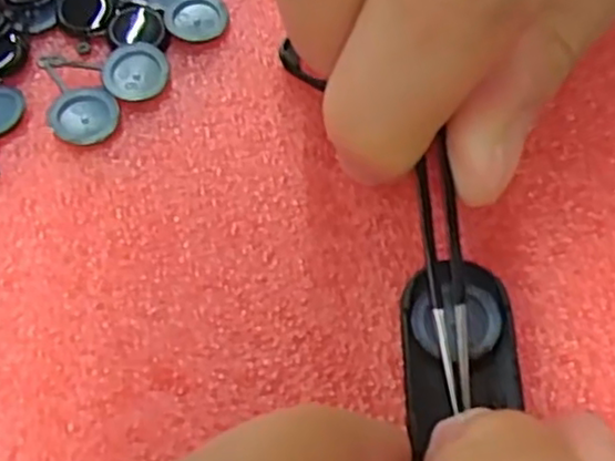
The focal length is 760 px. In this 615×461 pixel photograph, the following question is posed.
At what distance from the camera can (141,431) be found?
0.095 metres

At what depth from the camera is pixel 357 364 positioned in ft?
0.323

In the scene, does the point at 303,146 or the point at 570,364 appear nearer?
the point at 570,364

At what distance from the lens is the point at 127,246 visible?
11.0 cm

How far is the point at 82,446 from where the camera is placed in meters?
0.094

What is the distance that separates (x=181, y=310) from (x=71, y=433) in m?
0.021

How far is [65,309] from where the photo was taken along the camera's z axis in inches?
4.13

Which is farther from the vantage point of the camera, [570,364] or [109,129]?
[109,129]

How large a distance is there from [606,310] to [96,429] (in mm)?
68

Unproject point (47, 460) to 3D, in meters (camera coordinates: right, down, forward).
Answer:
(-0.032, 0.028, 0.094)

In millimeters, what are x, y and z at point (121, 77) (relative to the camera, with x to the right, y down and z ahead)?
(-31, -25, 126)

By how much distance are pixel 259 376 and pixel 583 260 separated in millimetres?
47

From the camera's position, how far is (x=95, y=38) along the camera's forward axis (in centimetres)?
13.2

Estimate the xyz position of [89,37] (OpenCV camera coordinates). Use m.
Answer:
(-0.038, -0.034, 0.132)

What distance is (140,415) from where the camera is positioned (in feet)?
0.315

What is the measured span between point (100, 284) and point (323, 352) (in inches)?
1.31

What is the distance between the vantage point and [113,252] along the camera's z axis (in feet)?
0.360

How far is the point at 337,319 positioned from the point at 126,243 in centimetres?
3.3

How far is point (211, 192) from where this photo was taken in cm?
11.4
